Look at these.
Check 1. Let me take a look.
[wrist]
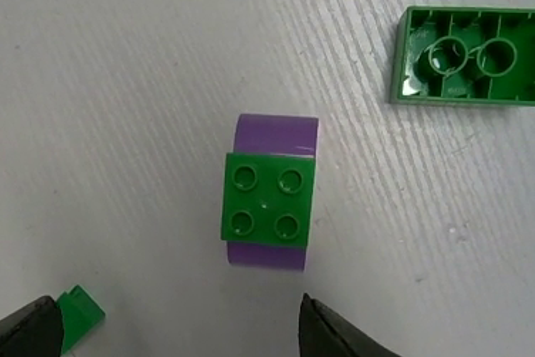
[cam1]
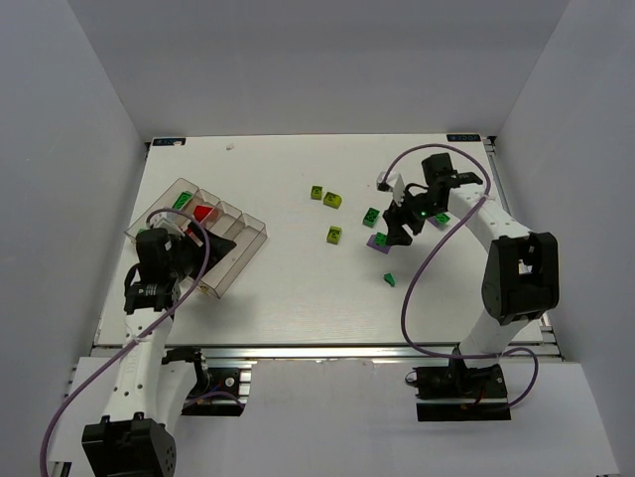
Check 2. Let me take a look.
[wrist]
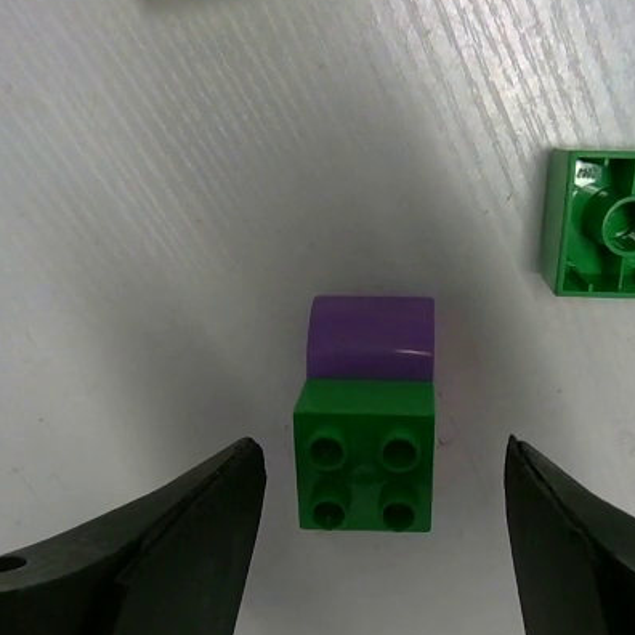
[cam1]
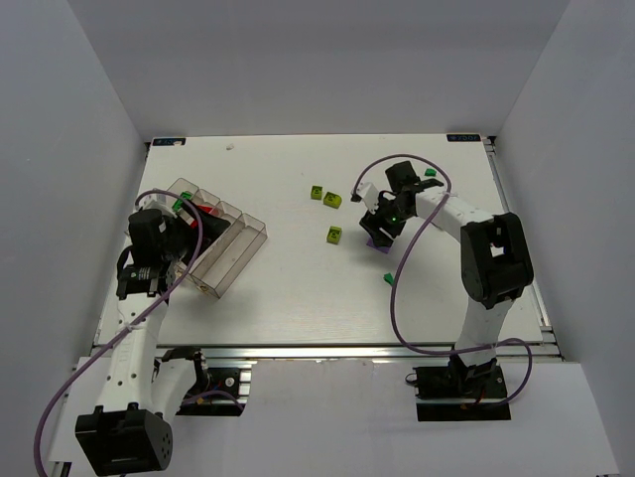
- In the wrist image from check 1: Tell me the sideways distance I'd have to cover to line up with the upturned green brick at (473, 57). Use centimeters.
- 10.1 centimeters right
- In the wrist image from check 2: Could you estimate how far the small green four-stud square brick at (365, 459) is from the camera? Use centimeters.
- 14.1 centimeters
